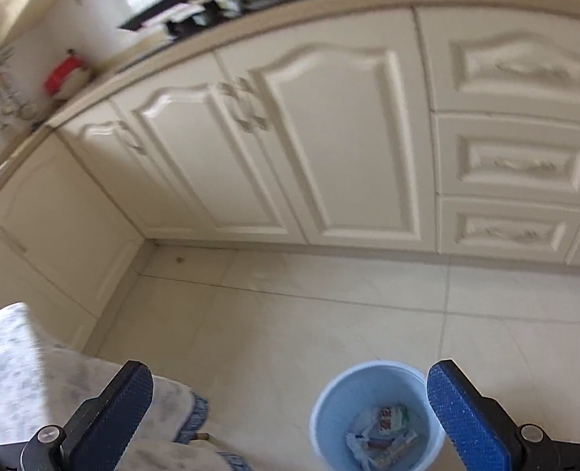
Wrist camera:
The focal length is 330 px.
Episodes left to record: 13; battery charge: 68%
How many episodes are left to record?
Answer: 13 episodes
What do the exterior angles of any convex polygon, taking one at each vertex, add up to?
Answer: They add up to 360 degrees.
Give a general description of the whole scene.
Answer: The view tilts across a kitchen, with a row of cream cupboards and drawers under a countertop. A round blue container holding some crumpled items stands on the pale floor, and patterned fabric shows at the lower left. Two dark gripper fingers reach in from the bottom corners.
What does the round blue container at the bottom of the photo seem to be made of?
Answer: Plastic
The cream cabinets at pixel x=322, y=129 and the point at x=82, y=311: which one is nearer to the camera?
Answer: The cream cabinets at pixel x=322, y=129
